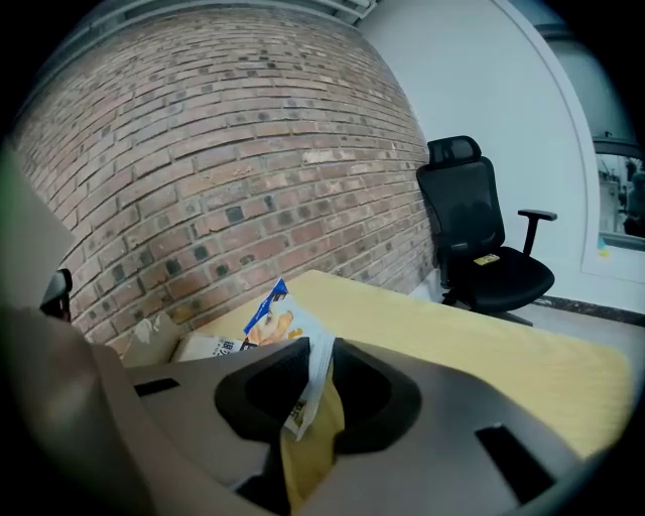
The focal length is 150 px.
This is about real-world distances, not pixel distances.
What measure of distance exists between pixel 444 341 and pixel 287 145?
57.8 centimetres

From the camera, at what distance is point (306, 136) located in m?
0.427

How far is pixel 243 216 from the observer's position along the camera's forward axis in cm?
37.3

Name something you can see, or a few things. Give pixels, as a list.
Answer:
- snack bag (271, 321)

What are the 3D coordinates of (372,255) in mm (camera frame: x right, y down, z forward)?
(204, -32, 615)

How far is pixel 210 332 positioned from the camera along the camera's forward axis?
306mm

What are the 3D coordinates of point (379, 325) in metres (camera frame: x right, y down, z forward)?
(0.070, 0.077, 0.175)

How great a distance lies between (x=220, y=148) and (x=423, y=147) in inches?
48.20

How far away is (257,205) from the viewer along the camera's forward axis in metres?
0.387

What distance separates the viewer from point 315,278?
0.397 m

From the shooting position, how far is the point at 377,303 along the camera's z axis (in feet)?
0.708

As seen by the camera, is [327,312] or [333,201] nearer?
[327,312]

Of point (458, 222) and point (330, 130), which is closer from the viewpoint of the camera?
point (330, 130)

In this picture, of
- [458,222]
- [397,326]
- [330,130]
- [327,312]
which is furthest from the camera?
[458,222]

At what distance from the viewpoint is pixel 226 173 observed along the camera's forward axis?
0.334 m

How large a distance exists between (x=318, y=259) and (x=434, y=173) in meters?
0.869

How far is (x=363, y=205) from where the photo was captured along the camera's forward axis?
0.567m

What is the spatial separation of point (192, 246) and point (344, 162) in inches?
22.13
